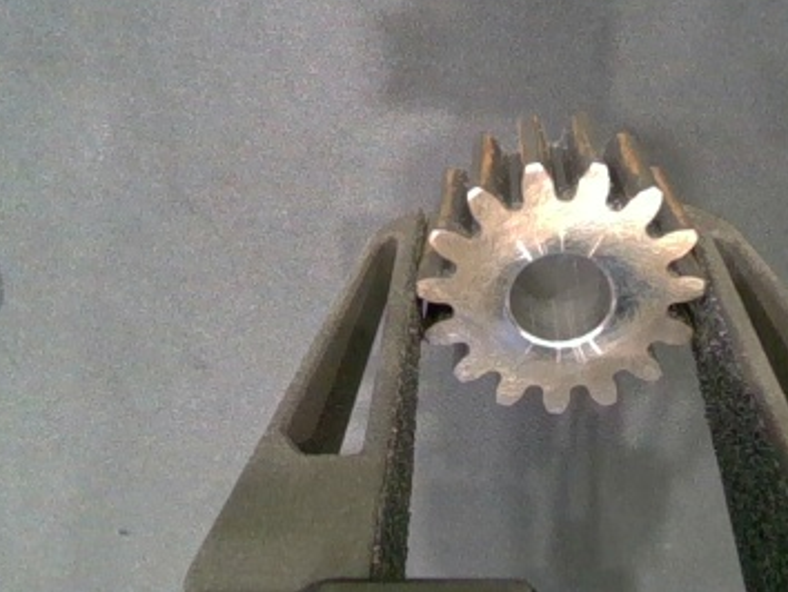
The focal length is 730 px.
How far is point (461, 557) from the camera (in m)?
0.239
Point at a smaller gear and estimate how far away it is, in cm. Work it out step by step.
Position in the image: (559, 292)
Opposite edges: (445, 344), (662, 196)
Span in the image = sqrt((662 - 445)**2 + (344 - 196)**2) = 263 px
True span ~ 3.8 cm
Depth = focal length * true span / span in the image = 730 * 3.8 / 263 = 10.5 cm
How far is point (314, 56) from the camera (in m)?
0.188
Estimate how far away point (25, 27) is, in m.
0.186
